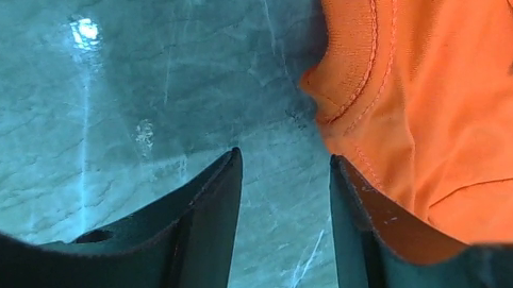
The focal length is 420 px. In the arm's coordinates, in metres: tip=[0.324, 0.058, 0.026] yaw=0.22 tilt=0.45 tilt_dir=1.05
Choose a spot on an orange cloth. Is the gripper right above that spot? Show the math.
Orange cloth: at (477, 83)
Going straight down, the gripper lands at: (272, 134)
Offset right in the image ≈ 0.091 m
Offset up in the image ≈ 0.010 m
Image right, in the arm's axes = (cos(yaw), sin(yaw)) = (cos(0.22), sin(0.22)) = (0.976, 0.218)
Image up, in the arm's axes = (-sin(yaw), cos(yaw)) = (-0.218, 0.976)
Move = offset right × image right + offset up × image up = 0.091 × (0.976, 0.218) + 0.010 × (-0.218, 0.976) = (0.087, 0.030) m
Goal = tip + move = (0.324, 0.058) + (0.087, 0.030) = (0.411, 0.088) m
Distance to move = √(0.087² + 0.030²) = 0.092 m
Lined up (within 0.02 m)? 0.092 ≥ 0.02, so no
